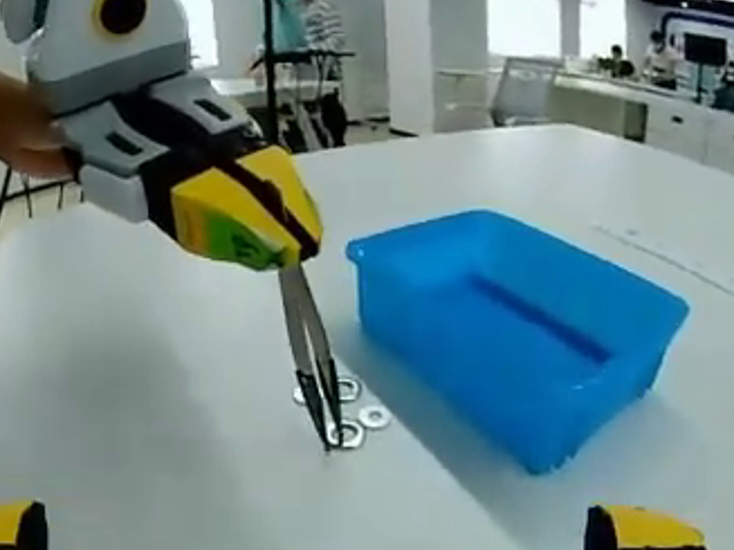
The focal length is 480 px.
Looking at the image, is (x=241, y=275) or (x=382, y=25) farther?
(x=382, y=25)

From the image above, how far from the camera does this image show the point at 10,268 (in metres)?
0.387

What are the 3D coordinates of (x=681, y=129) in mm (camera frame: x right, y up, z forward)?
(1671, 779, 2020)

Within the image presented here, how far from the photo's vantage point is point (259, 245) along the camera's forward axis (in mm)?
149

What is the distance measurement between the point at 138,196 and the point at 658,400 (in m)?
0.271

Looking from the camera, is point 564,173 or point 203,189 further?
point 564,173

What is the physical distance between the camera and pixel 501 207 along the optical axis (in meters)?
0.493

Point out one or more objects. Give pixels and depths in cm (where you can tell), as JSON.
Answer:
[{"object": "washers", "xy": [373, 416], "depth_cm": 22.3}, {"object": "tweezers", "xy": [313, 340]}, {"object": "container", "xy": [465, 349], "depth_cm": 20.9}]

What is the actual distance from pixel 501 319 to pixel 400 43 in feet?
14.325

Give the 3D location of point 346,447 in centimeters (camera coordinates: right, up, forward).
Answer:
(-0.8, -7.8, 20.4)

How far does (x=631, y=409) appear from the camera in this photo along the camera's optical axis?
0.711 feet

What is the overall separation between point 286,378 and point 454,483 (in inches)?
4.28

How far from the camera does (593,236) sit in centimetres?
42.1

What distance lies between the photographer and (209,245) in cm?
15.8

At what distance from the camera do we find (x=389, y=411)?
225 mm

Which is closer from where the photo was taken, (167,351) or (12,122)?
(12,122)

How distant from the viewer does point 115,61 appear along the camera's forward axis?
0.171m

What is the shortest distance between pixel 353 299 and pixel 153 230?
258 mm
